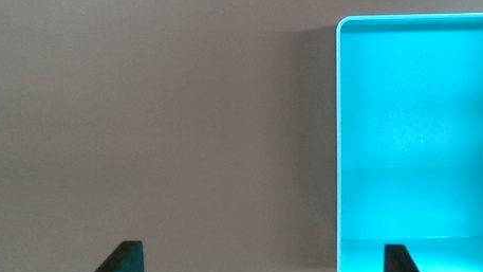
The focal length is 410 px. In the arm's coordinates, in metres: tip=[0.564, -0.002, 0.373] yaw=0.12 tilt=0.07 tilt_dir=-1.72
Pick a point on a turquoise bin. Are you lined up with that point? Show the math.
Turquoise bin: pixel (450, 100)
Going straight down, the gripper lands at: (288, 94)
Offset right in the image ≈ 0.210 m
Offset up in the image ≈ -0.009 m
Image right, in the arm's axes = (cos(yaw), sin(yaw)) = (cos(0.12), sin(0.12)) = (0.993, 0.120)
Image up, in the arm's axes = (-sin(yaw), cos(yaw)) = (-0.120, 0.993)
Move = offset right · image right + offset up · image up = 0.210 · (0.993, 0.120) + (-0.009) · (-0.120, 0.993) = (0.210, 0.016) m
Goal = tip + move = (0.564, -0.002) + (0.210, 0.016) = (0.774, 0.014) m
Distance to move = √(0.210² + 0.016²) = 0.211 m
Lined up (within 0.02 m)? 0.211 ≥ 0.02, so no
